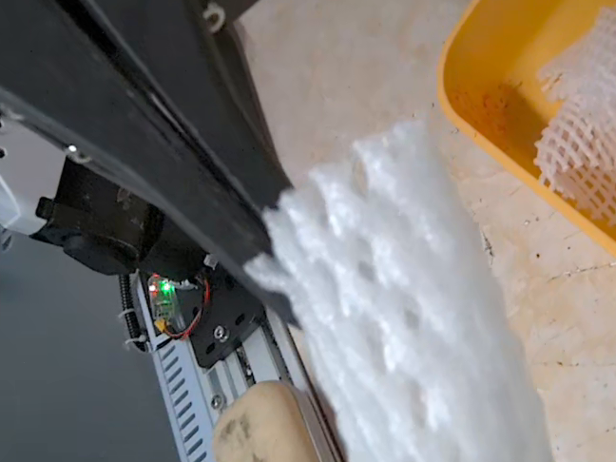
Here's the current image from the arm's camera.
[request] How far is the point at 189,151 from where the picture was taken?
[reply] 4.2 inches
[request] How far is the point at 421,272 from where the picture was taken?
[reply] 3.4 inches
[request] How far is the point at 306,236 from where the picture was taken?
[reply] 3.7 inches
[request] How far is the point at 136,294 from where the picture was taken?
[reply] 24.3 inches
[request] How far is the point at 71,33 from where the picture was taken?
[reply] 4.1 inches
